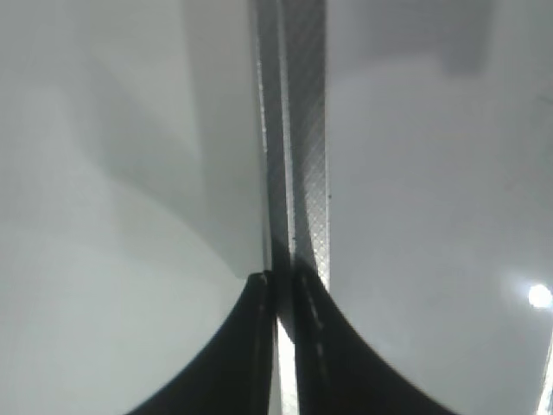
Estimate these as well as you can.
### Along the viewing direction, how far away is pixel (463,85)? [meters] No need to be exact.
0.11m

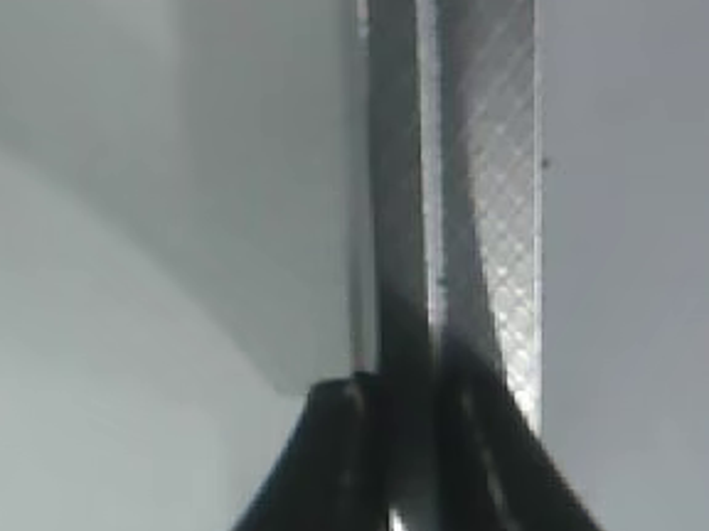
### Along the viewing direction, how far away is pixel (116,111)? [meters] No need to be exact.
0.11m

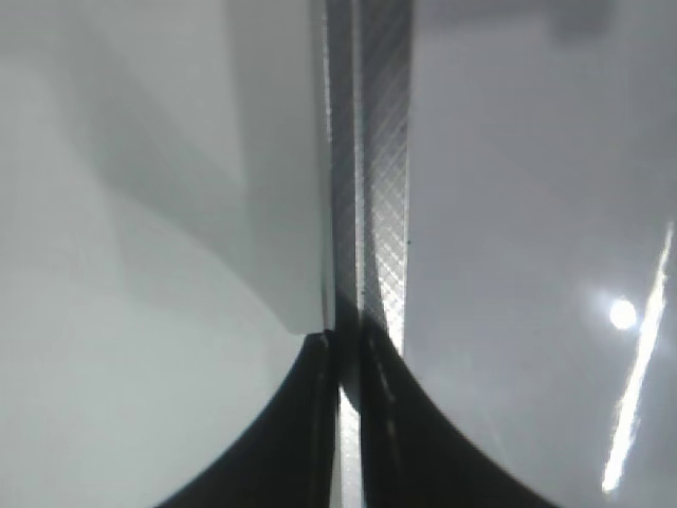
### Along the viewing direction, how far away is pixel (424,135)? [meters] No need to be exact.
0.11m

